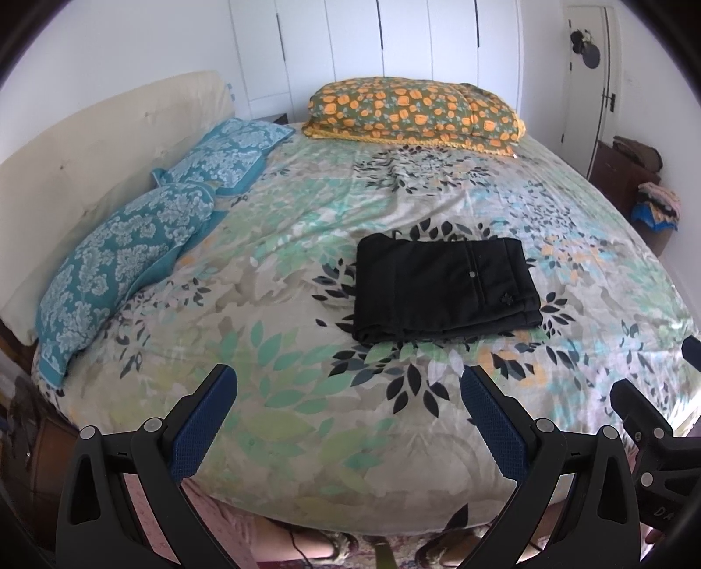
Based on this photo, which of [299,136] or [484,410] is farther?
[299,136]

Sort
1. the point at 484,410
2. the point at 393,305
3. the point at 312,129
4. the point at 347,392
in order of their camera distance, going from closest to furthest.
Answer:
1. the point at 484,410
2. the point at 347,392
3. the point at 393,305
4. the point at 312,129

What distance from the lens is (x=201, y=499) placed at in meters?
0.247

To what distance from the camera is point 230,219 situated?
0.720 m

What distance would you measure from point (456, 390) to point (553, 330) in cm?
21.9

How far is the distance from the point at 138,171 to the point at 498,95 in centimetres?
256.3

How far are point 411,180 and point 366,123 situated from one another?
0.407 m

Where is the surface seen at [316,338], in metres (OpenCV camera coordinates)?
(-0.047, 0.077, 0.419)

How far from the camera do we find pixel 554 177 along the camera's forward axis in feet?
2.493

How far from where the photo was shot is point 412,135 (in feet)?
3.257

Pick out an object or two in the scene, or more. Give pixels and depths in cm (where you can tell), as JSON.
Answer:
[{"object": "bed", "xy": [306, 459], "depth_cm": 28.1}, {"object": "black fabric pants", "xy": [445, 288], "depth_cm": 41.1}, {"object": "cream padded headboard", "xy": [96, 145]}]

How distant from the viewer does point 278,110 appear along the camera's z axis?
1.932m

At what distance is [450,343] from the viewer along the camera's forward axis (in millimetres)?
385

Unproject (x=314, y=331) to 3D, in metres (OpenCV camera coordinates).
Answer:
(-0.052, 0.067, 0.430)

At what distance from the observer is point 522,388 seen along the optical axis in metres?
0.306

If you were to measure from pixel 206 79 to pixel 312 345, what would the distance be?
1562mm

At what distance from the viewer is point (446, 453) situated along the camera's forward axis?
0.267m

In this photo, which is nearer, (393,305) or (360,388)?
(360,388)
